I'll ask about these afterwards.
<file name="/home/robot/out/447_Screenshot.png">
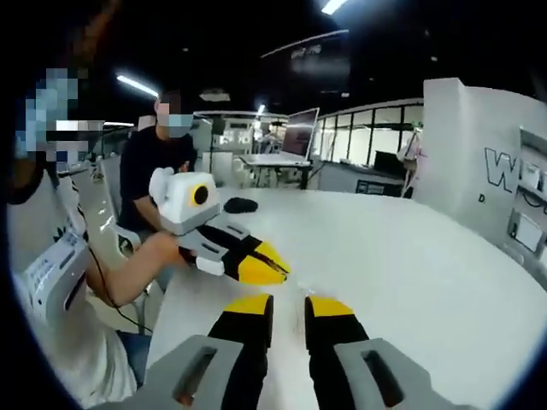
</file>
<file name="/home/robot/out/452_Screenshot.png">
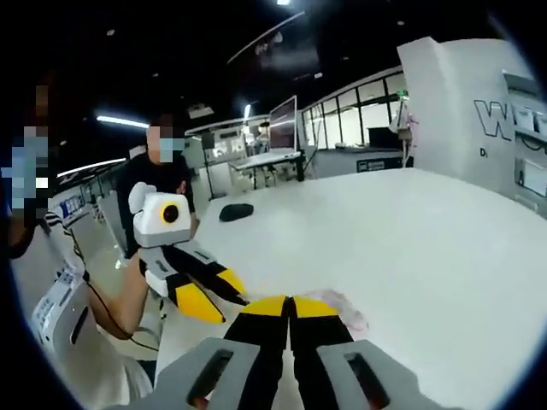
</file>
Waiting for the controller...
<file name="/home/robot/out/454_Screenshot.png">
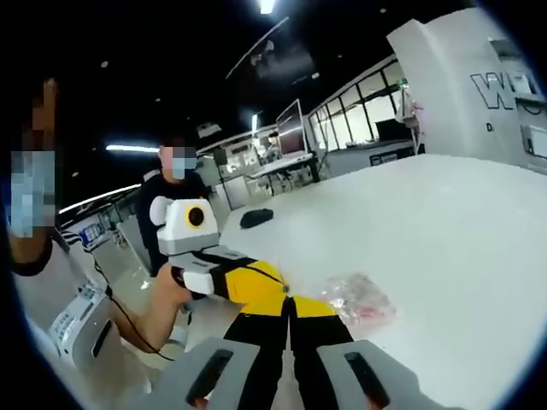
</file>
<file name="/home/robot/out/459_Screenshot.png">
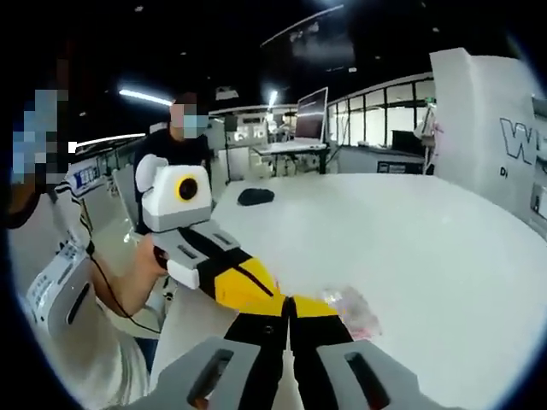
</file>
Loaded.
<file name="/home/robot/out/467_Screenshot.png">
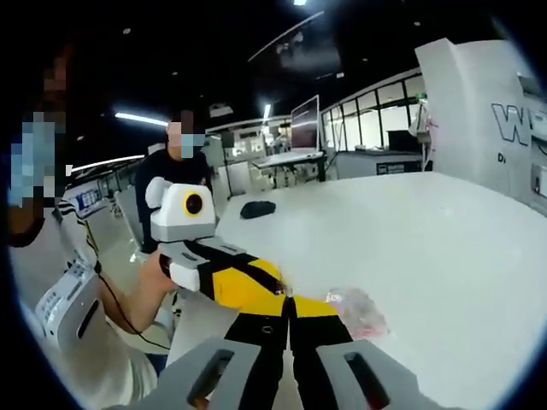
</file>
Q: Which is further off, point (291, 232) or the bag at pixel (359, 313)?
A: point (291, 232)
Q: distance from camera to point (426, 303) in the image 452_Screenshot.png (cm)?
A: 14.8 centimeters
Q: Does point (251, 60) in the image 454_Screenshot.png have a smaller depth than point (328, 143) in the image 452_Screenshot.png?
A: yes
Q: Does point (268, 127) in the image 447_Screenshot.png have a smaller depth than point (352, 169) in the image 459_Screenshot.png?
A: no
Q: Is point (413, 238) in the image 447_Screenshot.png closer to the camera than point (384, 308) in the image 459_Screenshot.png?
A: no
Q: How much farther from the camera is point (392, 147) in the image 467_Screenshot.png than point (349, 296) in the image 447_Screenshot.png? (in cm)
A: 273.4 centimeters
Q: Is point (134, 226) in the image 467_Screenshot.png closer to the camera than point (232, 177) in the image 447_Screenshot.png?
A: yes
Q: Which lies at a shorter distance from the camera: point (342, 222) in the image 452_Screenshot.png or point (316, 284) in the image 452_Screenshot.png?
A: point (316, 284) in the image 452_Screenshot.png
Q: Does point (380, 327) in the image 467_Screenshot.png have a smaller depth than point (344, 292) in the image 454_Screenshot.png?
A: yes
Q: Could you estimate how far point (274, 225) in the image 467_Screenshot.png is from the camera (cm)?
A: 43.1 centimeters
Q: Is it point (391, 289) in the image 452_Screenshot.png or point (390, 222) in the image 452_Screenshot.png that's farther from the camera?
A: point (390, 222) in the image 452_Screenshot.png
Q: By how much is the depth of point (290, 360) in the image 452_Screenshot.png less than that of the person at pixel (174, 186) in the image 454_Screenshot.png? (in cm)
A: 59.5 centimeters
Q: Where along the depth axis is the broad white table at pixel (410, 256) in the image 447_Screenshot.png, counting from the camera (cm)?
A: 35.5 centimeters
